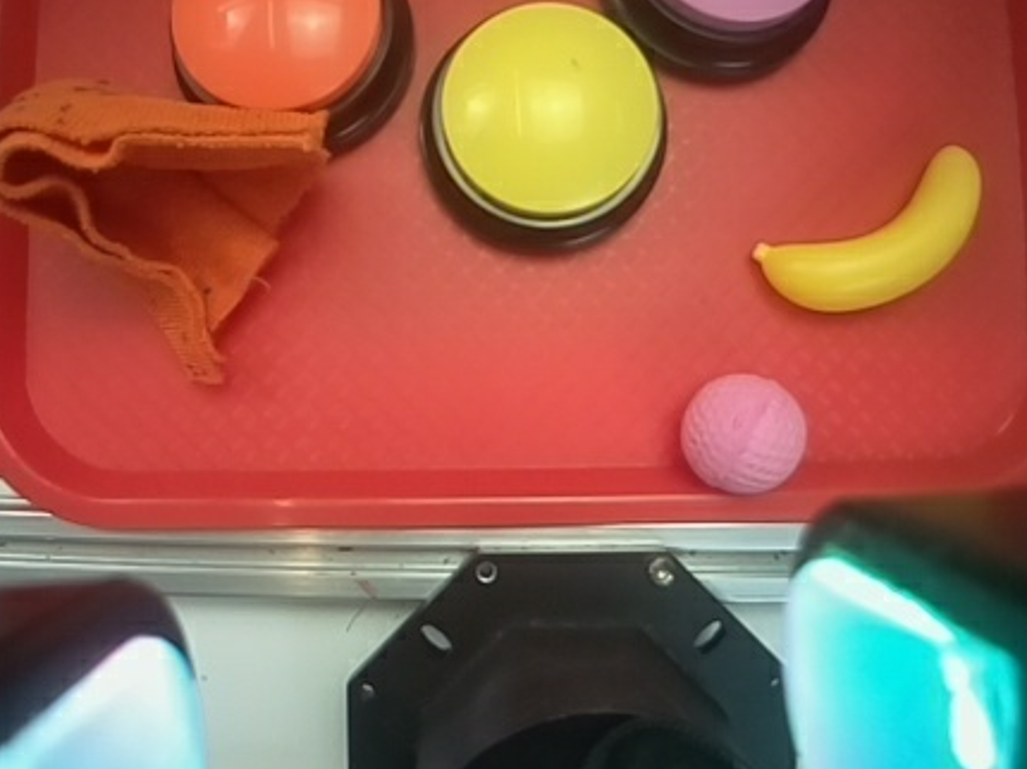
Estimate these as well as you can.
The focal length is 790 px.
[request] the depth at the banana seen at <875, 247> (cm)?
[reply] Roughly 27.6 cm.
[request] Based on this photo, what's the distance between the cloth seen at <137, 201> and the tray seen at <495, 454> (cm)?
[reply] Roughly 15.1 cm.
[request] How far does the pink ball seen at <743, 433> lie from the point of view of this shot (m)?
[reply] Roughly 0.260 m.
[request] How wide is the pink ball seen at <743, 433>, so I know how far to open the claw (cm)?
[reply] Roughly 4.1 cm.
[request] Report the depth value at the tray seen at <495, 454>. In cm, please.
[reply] Roughly 29.0 cm.
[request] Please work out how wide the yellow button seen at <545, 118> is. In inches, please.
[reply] Roughly 2.9 in.
